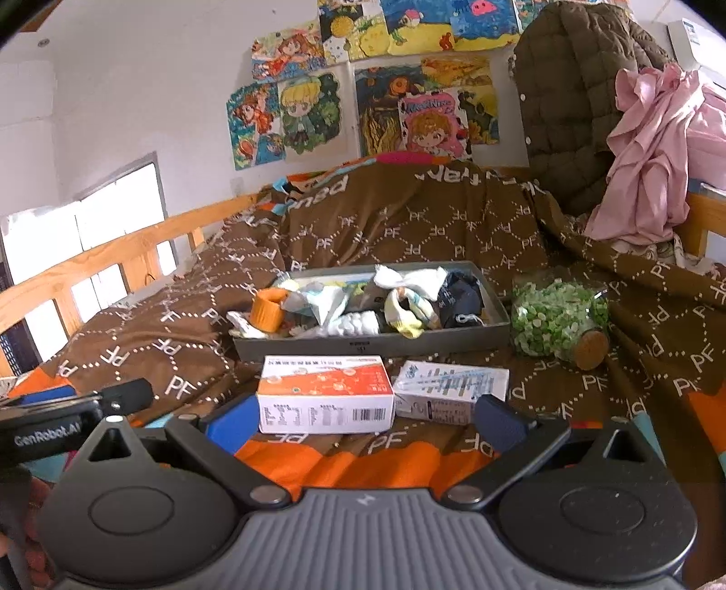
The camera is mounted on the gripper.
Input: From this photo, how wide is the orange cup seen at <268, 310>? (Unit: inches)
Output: approx. 1.8 in
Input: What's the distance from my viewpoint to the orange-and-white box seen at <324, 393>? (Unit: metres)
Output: approx. 0.299 m
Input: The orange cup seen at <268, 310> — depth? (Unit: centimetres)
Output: approx. 41.5 cm
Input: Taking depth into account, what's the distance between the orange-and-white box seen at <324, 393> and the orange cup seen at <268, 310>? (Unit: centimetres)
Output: approx. 16.4 cm
